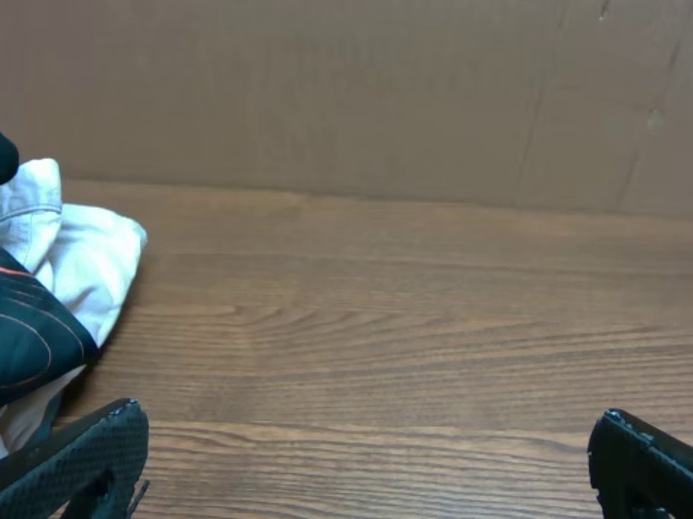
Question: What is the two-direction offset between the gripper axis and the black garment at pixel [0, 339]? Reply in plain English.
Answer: Aligning the claw with the black garment at pixel [0, 339] in the tool frame takes 0.165 m left and 0.050 m down.

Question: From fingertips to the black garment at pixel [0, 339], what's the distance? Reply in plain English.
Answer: Straight-line range from the fingertips to the black garment at pixel [0, 339]: 0.198 m.

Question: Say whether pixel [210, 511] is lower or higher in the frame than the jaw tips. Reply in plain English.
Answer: Pixel [210, 511] is lower in the frame.

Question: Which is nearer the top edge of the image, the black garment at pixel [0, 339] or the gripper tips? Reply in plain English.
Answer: The black garment at pixel [0, 339] is nearer the top of the image than the gripper tips.

